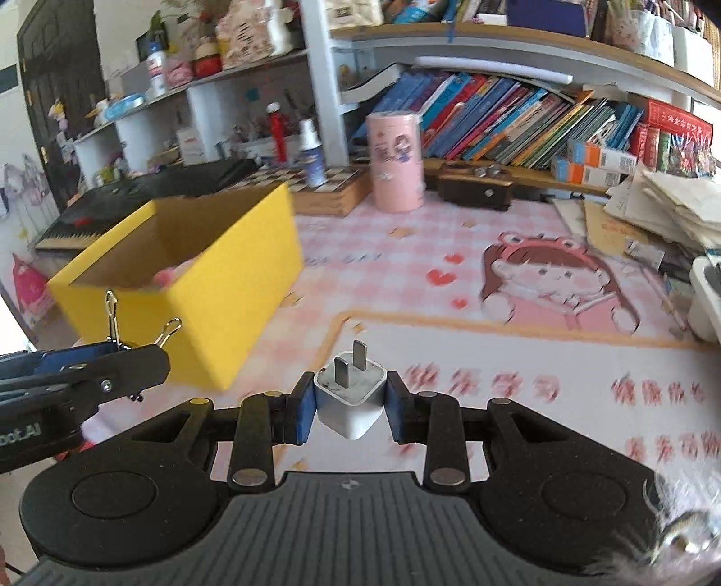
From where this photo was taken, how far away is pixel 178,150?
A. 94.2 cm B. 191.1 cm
A. 94.2 cm
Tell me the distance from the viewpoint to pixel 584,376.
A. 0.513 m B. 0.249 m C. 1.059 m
B. 0.249 m
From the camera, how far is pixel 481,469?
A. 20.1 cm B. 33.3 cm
A. 20.1 cm
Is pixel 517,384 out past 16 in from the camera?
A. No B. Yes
A. No
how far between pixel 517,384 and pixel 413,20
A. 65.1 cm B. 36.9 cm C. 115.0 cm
A. 65.1 cm
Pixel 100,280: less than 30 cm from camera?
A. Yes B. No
B. No
